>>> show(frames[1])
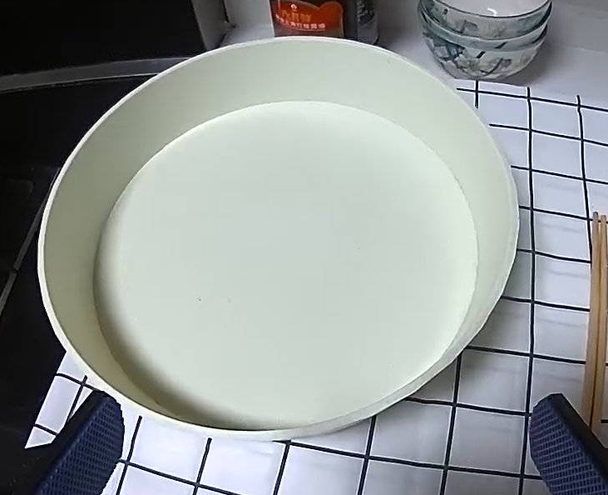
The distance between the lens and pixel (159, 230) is 0.352 m.
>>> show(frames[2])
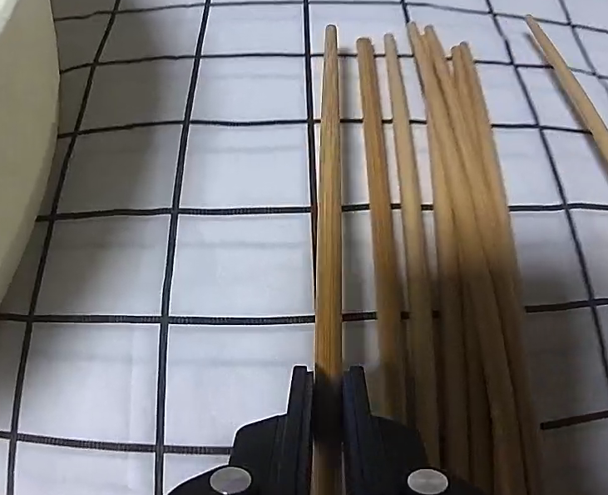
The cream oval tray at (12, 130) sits 0.122 m from the camera.
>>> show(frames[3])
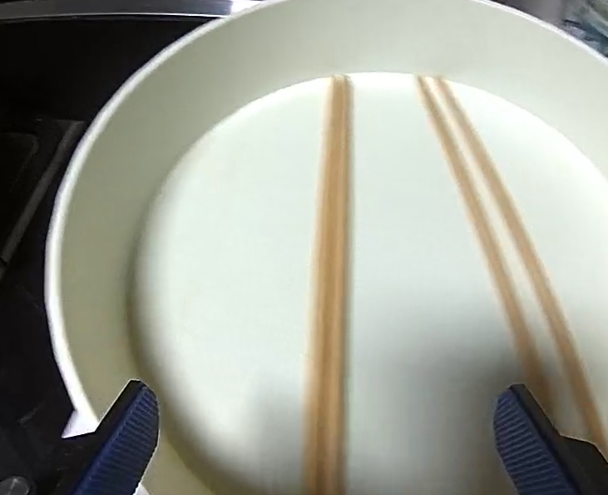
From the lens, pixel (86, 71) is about 0.350 m away.
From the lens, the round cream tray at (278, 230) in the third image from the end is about 0.341 m away.
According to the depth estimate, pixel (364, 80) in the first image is 0.371 m from the camera.
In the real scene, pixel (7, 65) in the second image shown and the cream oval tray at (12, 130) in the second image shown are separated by 0.019 m, point to point.
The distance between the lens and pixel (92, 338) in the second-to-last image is 0.148 m.
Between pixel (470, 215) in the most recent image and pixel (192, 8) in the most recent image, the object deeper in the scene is pixel (192, 8) in the most recent image.
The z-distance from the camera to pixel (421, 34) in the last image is 0.270 m.
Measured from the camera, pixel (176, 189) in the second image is 0.174 m away.
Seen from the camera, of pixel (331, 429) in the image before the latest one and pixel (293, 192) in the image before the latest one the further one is pixel (293, 192) in the image before the latest one.
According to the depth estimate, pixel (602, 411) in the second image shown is 0.138 m from the camera.
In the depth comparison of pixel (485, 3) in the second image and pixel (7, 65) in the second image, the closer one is pixel (7, 65) in the second image.
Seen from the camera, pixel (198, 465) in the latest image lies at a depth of 0.185 m.
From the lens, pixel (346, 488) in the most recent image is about 0.180 m away.
